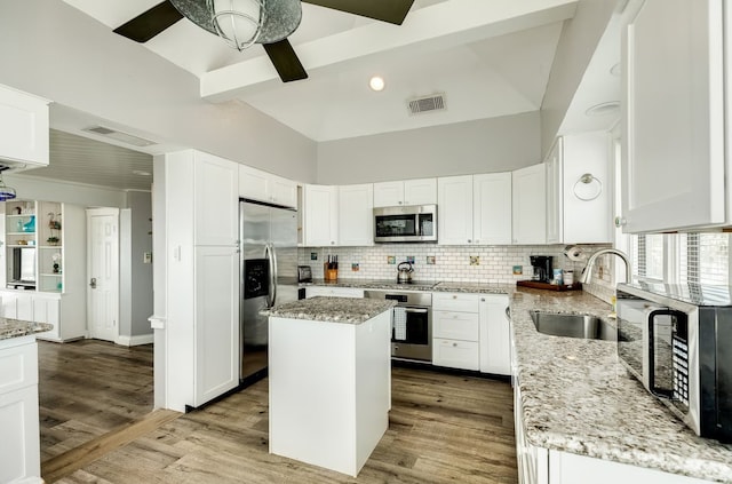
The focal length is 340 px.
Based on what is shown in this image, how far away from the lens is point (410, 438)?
2.46 m

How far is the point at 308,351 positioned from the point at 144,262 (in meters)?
4.48

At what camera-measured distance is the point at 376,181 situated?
4.56m

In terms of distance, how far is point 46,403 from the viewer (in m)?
3.17

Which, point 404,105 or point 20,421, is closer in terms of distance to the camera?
point 20,421

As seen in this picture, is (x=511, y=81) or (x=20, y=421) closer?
(x=20, y=421)

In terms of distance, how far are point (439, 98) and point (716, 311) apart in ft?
12.1

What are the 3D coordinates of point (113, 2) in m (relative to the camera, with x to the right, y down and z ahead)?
(-1.57, -1.49, 2.14)

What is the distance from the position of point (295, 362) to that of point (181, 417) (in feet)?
4.53

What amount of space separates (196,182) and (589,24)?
2824mm

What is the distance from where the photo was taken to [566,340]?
1516 millimetres

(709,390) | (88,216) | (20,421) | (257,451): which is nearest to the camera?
(709,390)

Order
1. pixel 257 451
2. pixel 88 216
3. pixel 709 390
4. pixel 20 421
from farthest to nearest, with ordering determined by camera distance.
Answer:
1. pixel 88 216
2. pixel 257 451
3. pixel 20 421
4. pixel 709 390

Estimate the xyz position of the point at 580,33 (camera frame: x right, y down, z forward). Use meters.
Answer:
(1.11, -1.07, 1.78)

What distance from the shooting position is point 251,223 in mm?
3473

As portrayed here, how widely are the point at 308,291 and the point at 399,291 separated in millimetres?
1196

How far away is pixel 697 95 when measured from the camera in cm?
74

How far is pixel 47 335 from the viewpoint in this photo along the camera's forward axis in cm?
541

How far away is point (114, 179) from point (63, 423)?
129 inches

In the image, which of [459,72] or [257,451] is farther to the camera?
[459,72]

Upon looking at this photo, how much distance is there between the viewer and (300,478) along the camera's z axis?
6.72 ft

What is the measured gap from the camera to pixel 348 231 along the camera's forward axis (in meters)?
4.52

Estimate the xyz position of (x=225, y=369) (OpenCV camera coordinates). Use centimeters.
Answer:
(-129, 117, 318)
